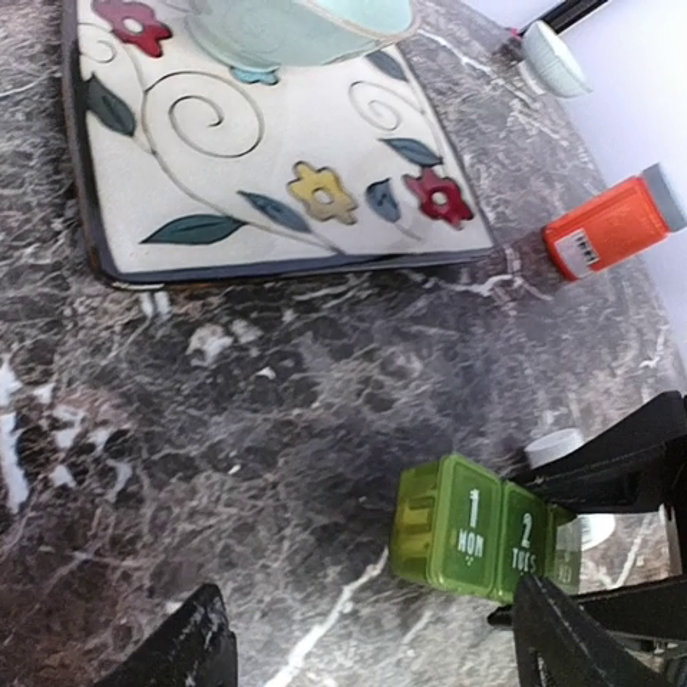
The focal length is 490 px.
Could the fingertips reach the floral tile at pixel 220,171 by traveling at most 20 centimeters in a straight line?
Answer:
Yes.
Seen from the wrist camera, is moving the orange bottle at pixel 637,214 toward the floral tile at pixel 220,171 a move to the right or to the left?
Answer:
Left.
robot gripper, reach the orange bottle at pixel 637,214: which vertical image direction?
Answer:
Up.
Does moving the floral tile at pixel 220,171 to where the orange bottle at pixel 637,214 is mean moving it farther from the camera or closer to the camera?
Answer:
Farther.
